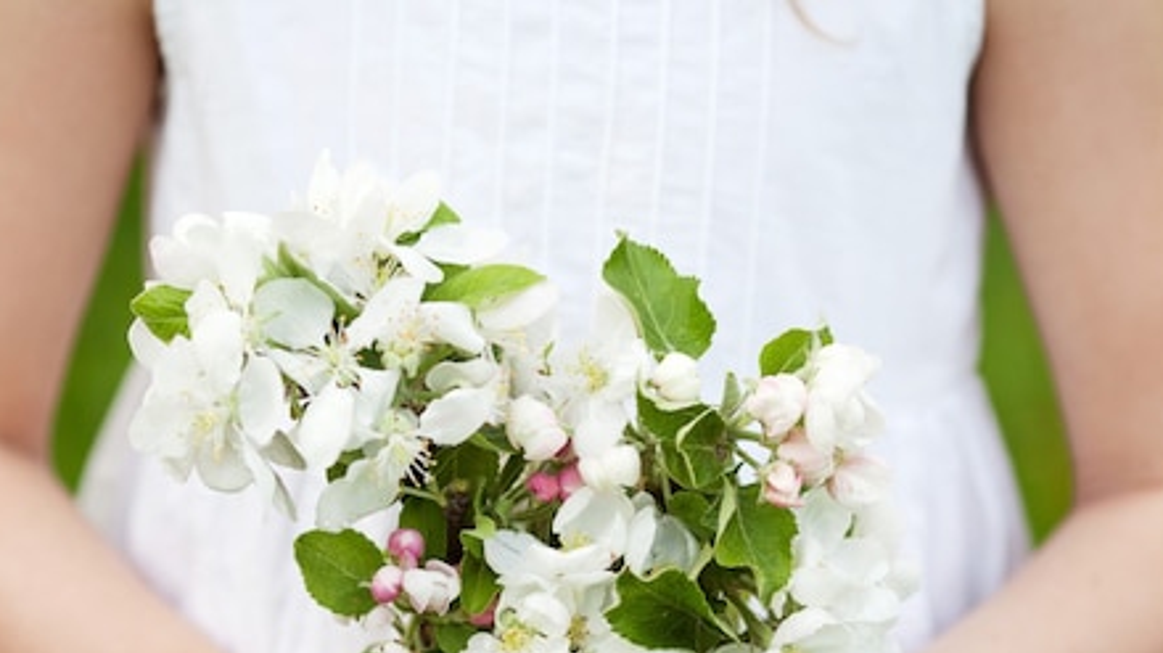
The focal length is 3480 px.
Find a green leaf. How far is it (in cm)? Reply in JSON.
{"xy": [664, 612], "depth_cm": 85.1}
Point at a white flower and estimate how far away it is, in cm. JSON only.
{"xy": [194, 403], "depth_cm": 84.9}
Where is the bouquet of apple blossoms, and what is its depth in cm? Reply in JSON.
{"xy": [543, 487], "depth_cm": 86.0}
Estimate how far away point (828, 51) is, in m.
1.075
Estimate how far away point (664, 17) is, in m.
1.071
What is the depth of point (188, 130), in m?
1.115
